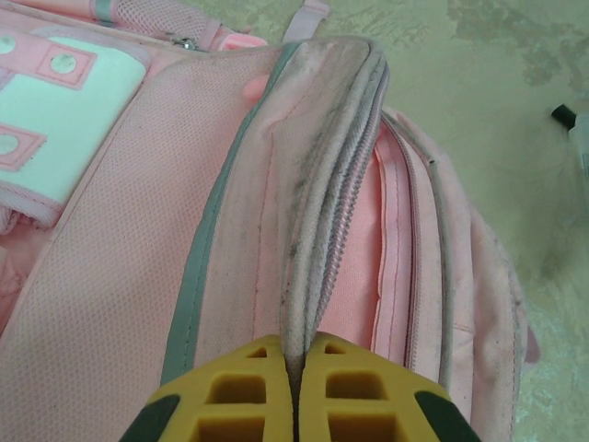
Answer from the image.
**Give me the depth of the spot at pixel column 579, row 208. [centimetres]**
roughly 31.7 centimetres

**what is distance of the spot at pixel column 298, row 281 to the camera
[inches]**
roughly 3.2 inches

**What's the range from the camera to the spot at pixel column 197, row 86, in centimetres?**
roughly 20.3 centimetres

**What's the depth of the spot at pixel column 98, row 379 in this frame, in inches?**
roughly 5.9 inches

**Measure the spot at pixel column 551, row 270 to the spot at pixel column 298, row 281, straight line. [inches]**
roughly 11.6 inches

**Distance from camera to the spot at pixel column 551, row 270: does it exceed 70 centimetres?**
no

